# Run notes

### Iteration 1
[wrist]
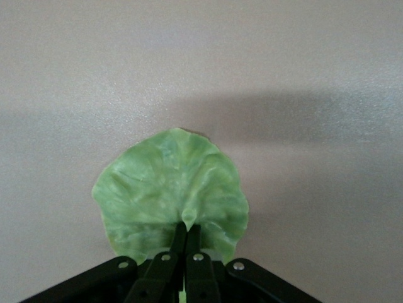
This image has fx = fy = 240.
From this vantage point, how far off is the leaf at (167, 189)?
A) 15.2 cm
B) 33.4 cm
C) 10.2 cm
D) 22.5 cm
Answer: A)

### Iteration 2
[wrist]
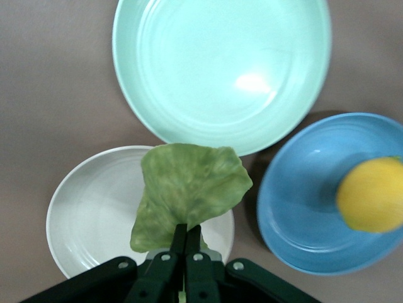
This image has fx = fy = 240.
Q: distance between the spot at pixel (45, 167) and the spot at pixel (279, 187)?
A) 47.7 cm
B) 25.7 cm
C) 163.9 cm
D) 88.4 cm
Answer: B)
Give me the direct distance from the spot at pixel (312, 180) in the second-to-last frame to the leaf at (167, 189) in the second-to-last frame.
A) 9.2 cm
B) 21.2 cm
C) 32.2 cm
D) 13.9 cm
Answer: A)
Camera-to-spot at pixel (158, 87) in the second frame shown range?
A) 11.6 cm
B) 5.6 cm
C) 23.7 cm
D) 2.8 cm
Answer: C)
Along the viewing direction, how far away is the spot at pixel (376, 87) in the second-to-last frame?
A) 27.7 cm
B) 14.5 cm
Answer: B)
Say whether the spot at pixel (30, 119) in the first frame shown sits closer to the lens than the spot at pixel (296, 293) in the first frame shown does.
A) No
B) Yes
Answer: A)
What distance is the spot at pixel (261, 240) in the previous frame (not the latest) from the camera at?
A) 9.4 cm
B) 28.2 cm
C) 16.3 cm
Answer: C)
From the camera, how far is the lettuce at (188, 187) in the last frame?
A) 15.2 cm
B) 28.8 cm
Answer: A)
